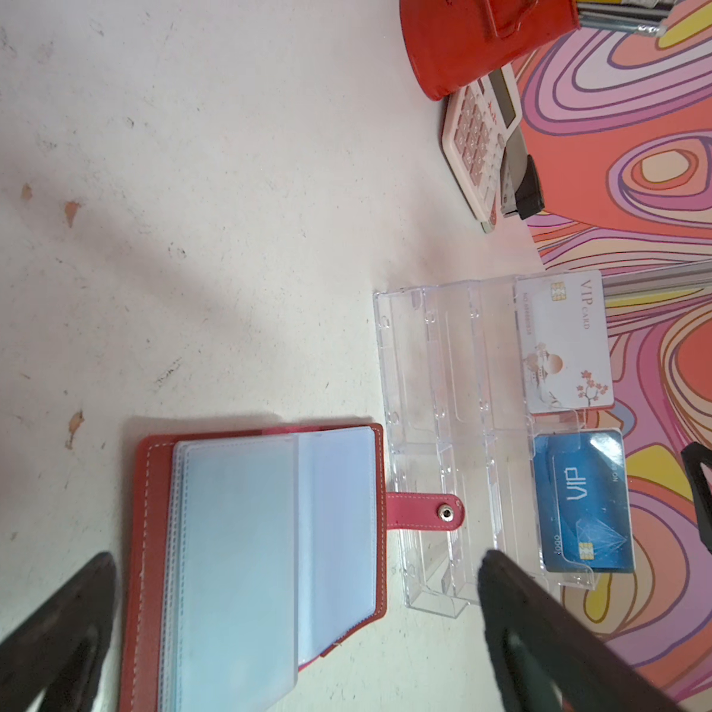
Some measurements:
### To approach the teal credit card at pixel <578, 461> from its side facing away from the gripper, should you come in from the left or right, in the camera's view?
right

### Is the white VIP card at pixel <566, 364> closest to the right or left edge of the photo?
right

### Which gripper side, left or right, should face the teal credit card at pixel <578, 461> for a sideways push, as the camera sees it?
right

